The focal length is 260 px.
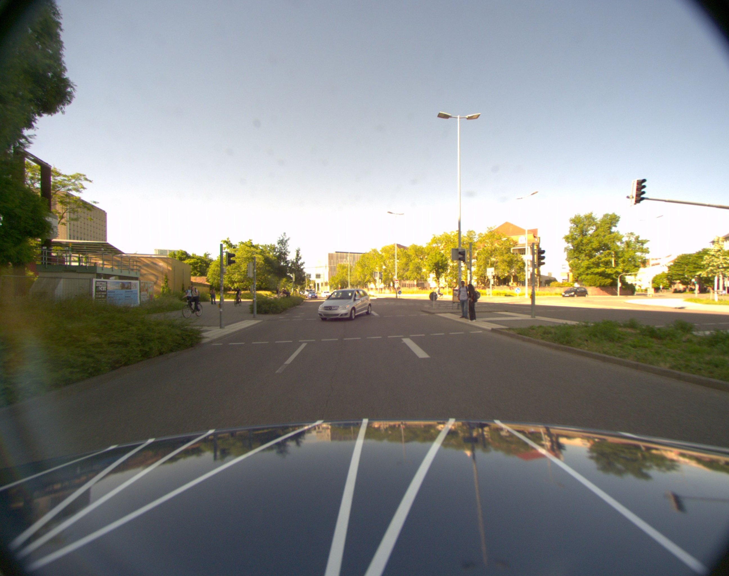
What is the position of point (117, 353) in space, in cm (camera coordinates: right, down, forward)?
(-509, 128, 526)

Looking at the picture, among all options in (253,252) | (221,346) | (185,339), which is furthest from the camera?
(253,252)

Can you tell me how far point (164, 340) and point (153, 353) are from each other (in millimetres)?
539

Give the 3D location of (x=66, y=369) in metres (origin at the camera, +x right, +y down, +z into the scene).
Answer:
(-4.64, 1.21, 3.97)

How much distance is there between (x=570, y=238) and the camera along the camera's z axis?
70134 mm

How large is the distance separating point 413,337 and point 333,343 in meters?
2.69

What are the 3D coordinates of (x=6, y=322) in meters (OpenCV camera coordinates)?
(-12.93, 1.15, 9.22)

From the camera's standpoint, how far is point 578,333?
6916 mm

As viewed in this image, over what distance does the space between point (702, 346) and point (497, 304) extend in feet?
53.1

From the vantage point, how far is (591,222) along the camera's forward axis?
68.8 meters

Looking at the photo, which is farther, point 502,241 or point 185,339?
point 502,241

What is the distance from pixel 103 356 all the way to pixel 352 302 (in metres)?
9.29

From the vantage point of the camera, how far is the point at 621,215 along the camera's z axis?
246 ft

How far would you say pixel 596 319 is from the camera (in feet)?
38.5

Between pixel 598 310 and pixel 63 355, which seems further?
pixel 598 310

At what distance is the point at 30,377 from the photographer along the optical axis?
3743 mm

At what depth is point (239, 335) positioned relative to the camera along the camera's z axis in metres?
9.86

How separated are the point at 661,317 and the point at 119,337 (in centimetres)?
1973

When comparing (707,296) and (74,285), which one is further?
(707,296)

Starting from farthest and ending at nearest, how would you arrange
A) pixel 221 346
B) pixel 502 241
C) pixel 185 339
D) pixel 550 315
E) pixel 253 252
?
pixel 502 241
pixel 253 252
pixel 550 315
pixel 221 346
pixel 185 339

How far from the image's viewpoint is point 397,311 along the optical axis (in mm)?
17717

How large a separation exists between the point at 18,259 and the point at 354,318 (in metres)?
14.4

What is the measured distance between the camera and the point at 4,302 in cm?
1284
